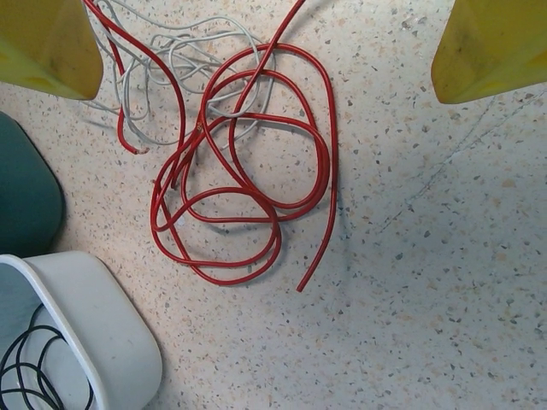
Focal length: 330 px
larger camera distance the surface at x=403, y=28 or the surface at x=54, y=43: the surface at x=403, y=28
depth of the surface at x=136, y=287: 271 millimeters
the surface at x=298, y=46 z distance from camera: 188 millimeters
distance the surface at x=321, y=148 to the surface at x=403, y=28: 71 millimeters
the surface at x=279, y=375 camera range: 222 millimeters
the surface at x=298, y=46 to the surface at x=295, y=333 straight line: 174 millimeters
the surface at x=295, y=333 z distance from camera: 212 millimeters
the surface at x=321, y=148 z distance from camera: 185 millimeters
